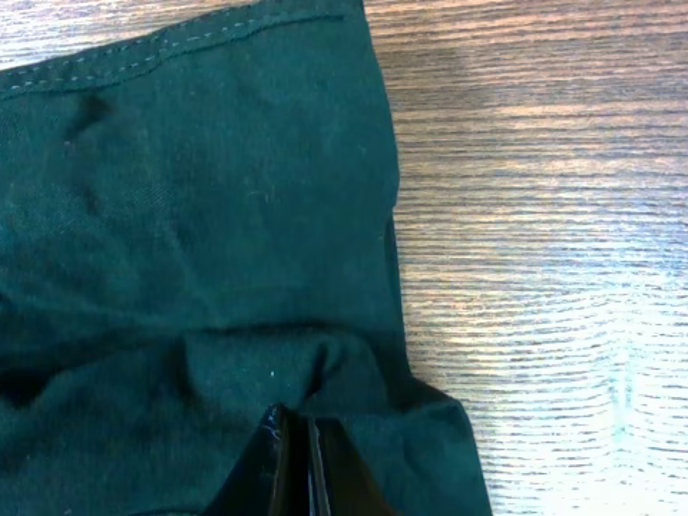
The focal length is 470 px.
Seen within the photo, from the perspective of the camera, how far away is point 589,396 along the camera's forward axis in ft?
0.39

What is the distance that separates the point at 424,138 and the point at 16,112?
0.356ft

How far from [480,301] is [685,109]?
0.214 feet

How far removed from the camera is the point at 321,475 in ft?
0.21

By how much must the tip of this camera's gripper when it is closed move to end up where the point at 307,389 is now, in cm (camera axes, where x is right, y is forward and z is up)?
(-0.2, 2.3, 0.1)

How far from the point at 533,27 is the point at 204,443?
0.13 meters

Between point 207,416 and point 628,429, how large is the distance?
10.5 cm

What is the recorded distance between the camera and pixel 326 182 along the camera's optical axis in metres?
0.12

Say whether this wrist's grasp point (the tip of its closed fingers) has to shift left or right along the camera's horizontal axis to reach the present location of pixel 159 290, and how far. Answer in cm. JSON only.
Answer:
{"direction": "left", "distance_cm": 4.1}

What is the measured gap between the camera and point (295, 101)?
114 mm

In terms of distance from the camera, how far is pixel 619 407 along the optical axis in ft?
0.39

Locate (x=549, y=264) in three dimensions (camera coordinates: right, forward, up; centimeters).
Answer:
(5.0, 11.7, -0.2)

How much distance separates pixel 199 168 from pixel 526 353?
9.3 cm

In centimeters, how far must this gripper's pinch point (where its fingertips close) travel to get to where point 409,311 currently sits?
3.9

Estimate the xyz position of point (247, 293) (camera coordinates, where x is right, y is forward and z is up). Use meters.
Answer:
(-0.025, 0.118, -0.009)

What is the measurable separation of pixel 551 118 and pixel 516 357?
0.06m

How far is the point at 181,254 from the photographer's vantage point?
11.7cm

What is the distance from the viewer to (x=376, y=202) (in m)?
0.12

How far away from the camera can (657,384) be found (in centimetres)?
11.7

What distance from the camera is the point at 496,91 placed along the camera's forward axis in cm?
11.5

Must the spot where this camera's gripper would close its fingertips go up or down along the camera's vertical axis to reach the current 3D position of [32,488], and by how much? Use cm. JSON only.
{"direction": "down", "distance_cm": 2.9}

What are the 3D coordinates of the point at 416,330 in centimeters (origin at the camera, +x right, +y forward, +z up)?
(1.8, 11.8, -1.8)
